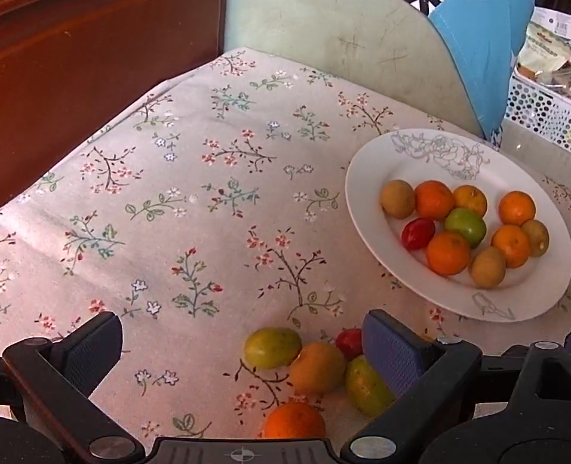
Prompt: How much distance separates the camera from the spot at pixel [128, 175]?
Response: About 33.0 cm from the camera.

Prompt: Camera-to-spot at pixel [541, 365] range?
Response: The depth is 8.2 cm.

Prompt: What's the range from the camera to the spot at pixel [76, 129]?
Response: Looks like 34.1 cm.

